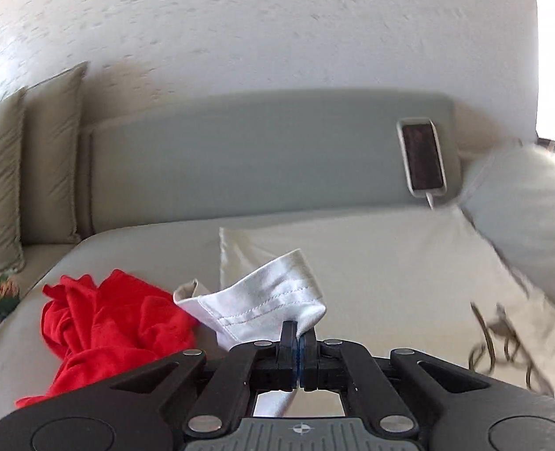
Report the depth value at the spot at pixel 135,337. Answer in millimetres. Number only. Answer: 273
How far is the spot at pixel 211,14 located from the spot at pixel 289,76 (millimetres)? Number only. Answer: 267
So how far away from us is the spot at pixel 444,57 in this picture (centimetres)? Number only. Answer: 68.4
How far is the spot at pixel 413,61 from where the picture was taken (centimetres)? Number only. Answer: 70.2
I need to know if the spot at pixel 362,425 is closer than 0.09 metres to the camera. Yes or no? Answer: Yes.
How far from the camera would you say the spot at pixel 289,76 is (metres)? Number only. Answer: 0.753
